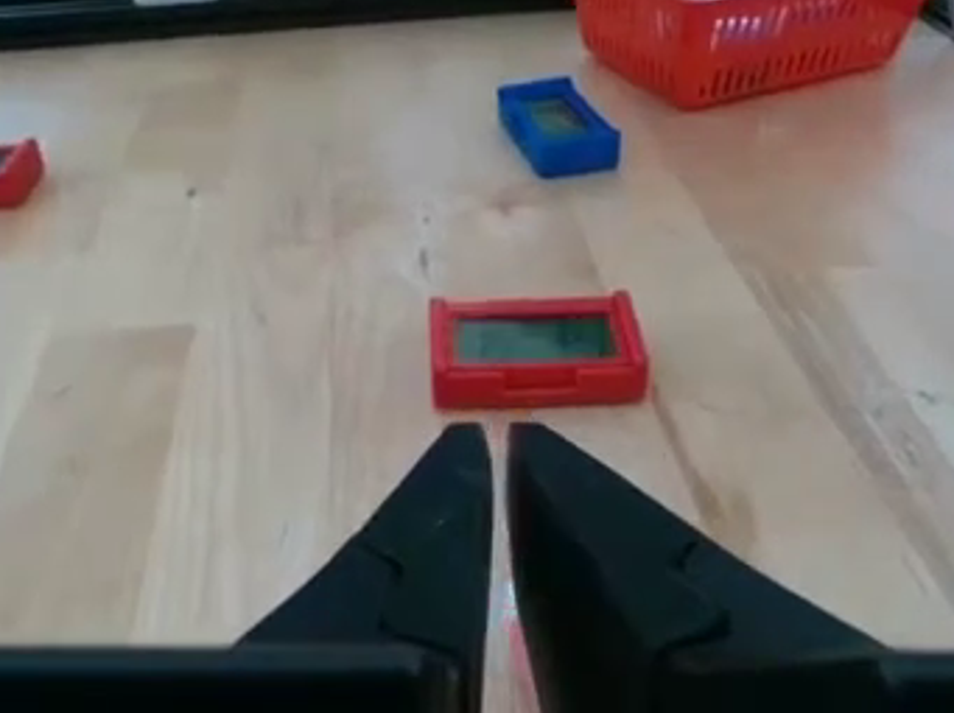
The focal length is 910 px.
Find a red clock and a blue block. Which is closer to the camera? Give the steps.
Red clock: pixel (524, 353), depth ≈ 26.5 cm
Blue block: pixel (569, 143), depth ≈ 36.7 cm
Depths: 26.5 < 36.7
Answer: red clock
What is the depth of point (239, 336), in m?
0.30
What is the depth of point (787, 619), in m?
0.06
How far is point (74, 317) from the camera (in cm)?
31.2
